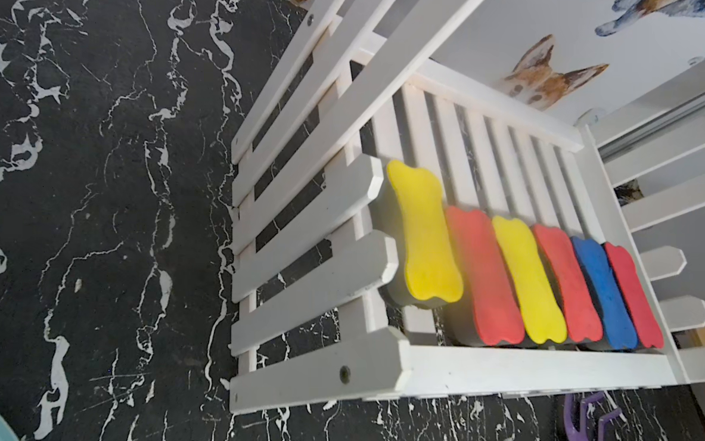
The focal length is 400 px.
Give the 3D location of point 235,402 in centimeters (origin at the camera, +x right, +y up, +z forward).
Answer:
(-7.8, -11.2, 24.9)

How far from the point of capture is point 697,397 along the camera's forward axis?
2.155ft

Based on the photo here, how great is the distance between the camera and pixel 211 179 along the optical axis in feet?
1.04

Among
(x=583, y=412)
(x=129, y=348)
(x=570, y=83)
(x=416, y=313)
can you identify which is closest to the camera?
(x=416, y=313)

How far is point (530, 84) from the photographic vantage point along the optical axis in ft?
2.26

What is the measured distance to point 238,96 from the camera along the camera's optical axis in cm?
36.9

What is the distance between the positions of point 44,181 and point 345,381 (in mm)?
234

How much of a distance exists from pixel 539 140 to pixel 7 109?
1.343 ft

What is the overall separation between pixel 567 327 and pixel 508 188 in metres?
0.11

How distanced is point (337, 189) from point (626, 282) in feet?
0.76

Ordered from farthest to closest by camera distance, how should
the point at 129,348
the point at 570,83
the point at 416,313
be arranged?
1. the point at 570,83
2. the point at 129,348
3. the point at 416,313

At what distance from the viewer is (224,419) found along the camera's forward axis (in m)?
0.25

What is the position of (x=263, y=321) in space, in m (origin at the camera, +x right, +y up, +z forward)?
(-0.055, -0.058, 0.236)

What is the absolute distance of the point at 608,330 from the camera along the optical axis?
0.27 meters

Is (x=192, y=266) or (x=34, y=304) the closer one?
(x=34, y=304)

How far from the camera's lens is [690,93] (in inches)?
13.68

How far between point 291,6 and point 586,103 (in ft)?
1.77

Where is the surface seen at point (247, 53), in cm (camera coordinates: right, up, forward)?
(-10.8, 15.6, 39.7)

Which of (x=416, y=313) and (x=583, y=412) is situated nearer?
(x=416, y=313)

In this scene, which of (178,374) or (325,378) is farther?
(178,374)

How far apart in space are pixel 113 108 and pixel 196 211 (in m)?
0.10

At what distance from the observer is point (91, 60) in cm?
29.5

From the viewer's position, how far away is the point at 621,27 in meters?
0.62
